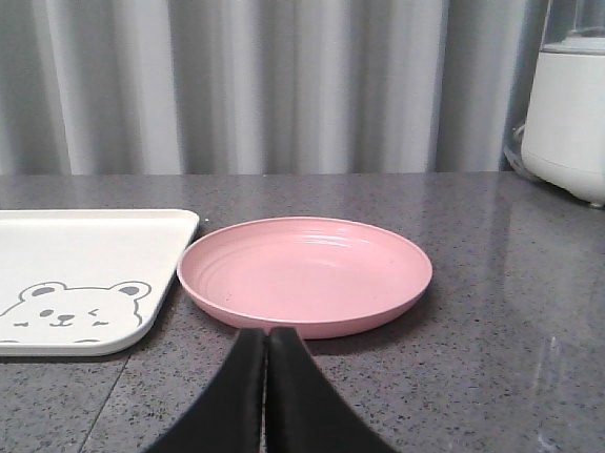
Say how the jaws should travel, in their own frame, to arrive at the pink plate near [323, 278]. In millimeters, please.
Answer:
48mm right / 114mm down / 286mm forward
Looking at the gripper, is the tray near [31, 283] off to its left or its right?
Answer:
left
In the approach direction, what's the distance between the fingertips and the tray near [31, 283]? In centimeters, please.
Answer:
roughly 29.2cm
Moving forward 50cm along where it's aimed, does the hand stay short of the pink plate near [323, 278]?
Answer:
no
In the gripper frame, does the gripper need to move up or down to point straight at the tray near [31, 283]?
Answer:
down
